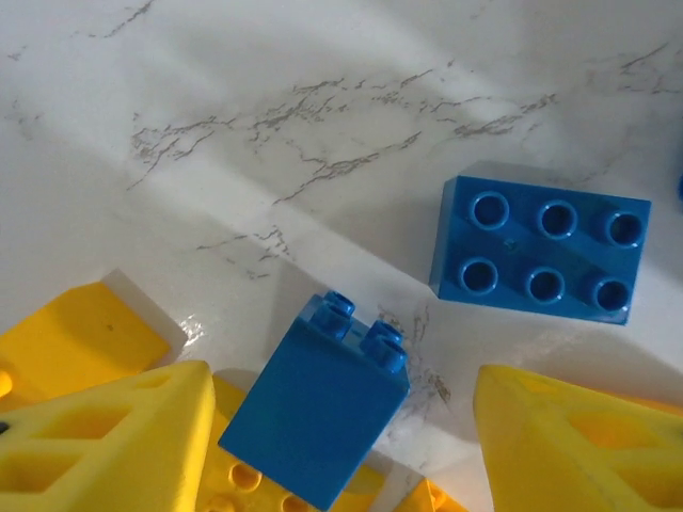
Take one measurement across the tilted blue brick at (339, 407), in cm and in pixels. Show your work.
True size ≈ 3.1 cm
Opposite edges: (267, 362), (379, 433)
Size in the image = sqrt((379 - 267)^2 + (433 - 362)^2) = 133 px
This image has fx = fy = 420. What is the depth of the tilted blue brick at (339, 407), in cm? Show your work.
Depth = focal length * true size / size in the image = 420 * 3.1 / 133 = 9.8 cm
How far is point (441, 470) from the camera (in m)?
0.130
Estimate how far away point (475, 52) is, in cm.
11.8
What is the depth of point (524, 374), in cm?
8.4
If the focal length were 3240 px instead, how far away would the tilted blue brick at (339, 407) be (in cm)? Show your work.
Depth = focal length * true size / size in the image = 3240 * 3.1 / 133 = 75.5 cm
